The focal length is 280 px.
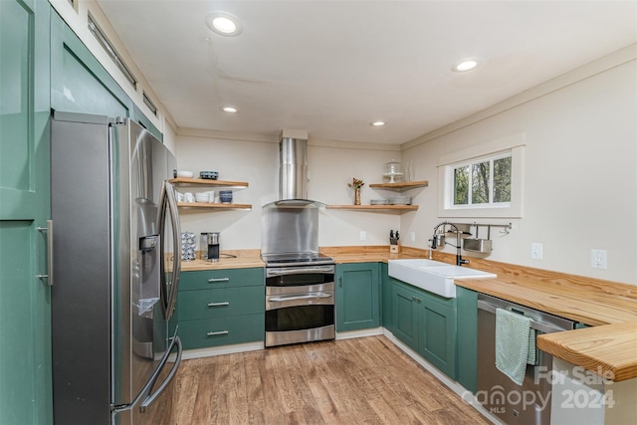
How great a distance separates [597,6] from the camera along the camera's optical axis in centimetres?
130

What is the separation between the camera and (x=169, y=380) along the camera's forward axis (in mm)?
1433

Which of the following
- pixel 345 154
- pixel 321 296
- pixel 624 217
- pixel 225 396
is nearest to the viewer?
pixel 624 217

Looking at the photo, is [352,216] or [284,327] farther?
[352,216]

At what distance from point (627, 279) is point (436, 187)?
1.77m

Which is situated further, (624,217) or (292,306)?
(292,306)

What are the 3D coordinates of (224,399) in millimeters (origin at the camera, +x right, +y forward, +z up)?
(-703, 2064, -1398)

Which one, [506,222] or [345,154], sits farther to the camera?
[345,154]

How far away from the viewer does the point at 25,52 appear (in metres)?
0.84

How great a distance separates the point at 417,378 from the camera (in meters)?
2.33

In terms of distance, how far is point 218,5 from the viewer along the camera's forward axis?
4.24ft

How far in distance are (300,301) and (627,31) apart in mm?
2998

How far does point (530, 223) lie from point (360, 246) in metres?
1.96

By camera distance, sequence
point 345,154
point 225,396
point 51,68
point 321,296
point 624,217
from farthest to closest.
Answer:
point 345,154, point 321,296, point 225,396, point 624,217, point 51,68

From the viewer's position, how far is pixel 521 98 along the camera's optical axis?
220 centimetres

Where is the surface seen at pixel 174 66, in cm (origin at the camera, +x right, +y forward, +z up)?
(-94, 181, 96)

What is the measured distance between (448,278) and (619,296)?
3.01 ft

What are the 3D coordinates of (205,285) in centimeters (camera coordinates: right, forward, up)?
(-107, 262, -69)

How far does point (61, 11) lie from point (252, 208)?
244 centimetres

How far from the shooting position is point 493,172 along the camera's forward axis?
257cm

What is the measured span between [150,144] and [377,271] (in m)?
2.61

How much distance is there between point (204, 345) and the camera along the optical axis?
8.66 feet

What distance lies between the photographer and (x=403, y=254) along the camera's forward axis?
12.0 feet
